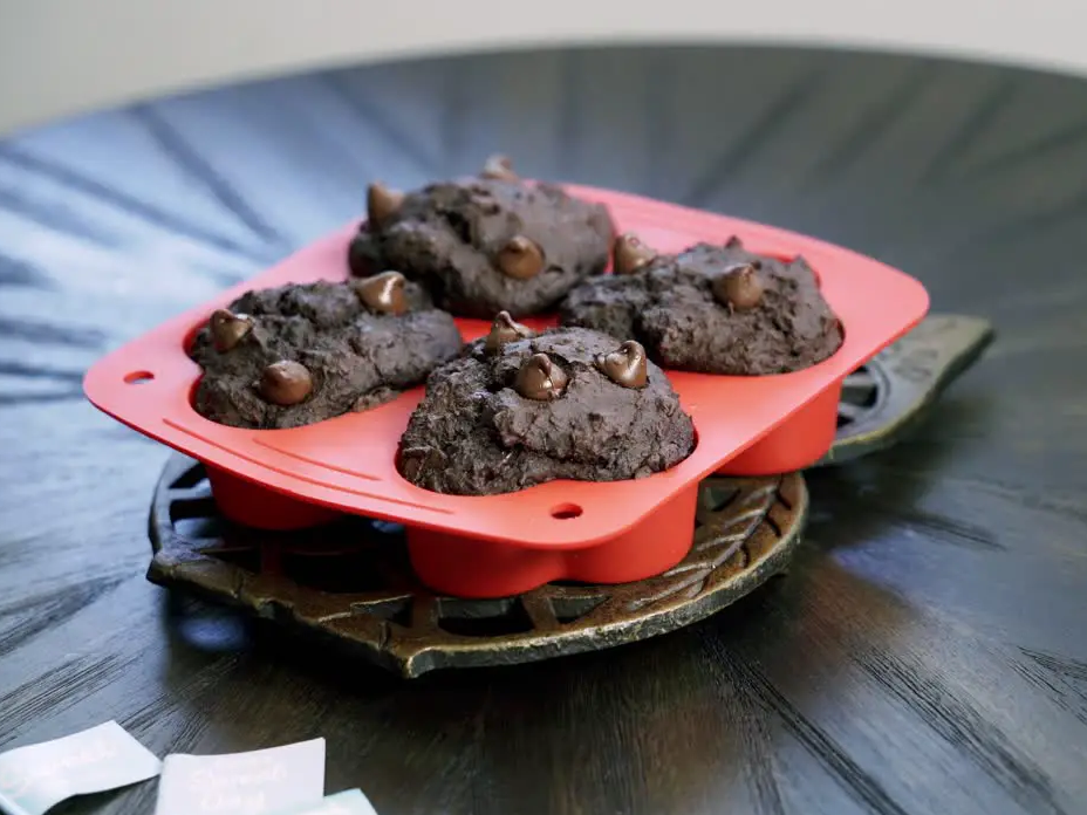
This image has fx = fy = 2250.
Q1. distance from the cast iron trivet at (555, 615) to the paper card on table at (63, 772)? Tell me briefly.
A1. About 0.119 m, straight-line.

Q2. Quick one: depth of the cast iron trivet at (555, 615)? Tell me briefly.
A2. 0.535 m, roughly.

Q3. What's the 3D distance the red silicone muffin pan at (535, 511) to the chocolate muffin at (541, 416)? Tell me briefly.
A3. About 0.025 m.

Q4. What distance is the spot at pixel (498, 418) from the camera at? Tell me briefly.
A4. 0.527 m from the camera.

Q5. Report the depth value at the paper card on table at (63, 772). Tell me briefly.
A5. Looks like 0.497 m.

